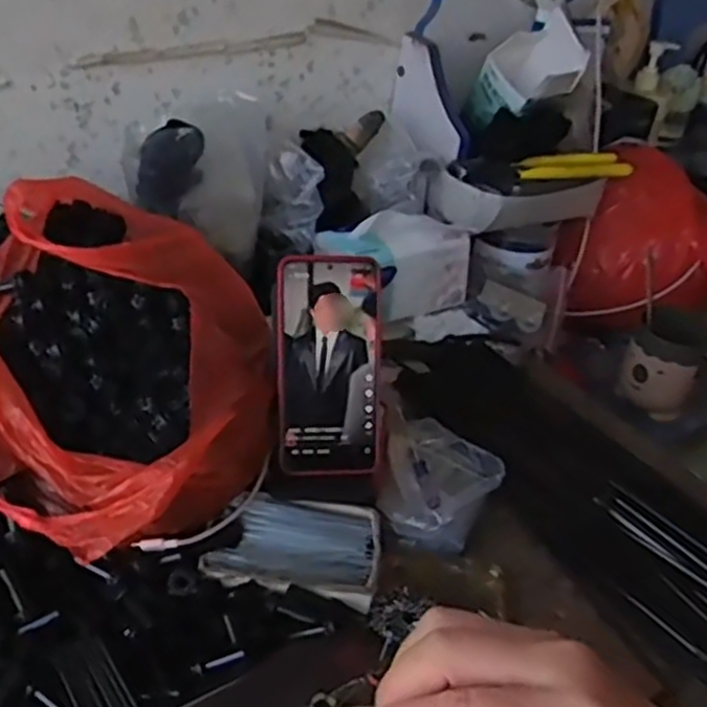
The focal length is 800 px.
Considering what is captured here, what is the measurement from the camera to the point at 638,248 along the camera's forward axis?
930mm

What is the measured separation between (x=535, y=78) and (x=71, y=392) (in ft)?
2.389

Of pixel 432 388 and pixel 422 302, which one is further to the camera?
pixel 422 302

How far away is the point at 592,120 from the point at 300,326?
613mm

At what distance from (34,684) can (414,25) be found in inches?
32.07

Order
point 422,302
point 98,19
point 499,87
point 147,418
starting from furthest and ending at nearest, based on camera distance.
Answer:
point 499,87, point 422,302, point 98,19, point 147,418

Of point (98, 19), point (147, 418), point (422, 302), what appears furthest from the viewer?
point (422, 302)

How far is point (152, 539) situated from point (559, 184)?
0.647m

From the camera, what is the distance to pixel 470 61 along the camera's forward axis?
102.5 centimetres

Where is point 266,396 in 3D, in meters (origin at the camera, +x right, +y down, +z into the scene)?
(-0.065, 0.032, 0.590)

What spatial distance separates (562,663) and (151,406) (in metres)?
0.386

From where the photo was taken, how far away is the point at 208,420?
530mm

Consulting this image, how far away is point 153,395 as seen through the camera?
572 mm

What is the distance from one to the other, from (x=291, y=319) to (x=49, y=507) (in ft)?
0.719

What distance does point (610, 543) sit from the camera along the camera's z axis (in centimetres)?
64.5

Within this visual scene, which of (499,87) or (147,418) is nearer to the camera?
(147,418)

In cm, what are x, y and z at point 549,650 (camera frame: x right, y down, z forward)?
(6.4, 9.7, 25.7)

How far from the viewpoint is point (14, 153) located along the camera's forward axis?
777 mm

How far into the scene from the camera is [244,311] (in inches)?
24.72

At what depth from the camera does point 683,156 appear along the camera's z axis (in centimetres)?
124.1

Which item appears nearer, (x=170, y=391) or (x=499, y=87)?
(x=170, y=391)

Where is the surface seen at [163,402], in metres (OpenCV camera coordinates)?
(-0.137, 0.036, 0.568)

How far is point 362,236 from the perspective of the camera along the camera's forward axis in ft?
2.648
